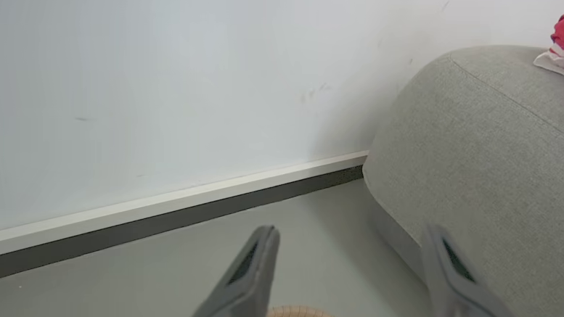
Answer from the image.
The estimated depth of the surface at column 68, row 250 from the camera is 484 millimetres.
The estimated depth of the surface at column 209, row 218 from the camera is 584 millimetres.
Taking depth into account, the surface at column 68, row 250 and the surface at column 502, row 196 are 532 millimetres apart.
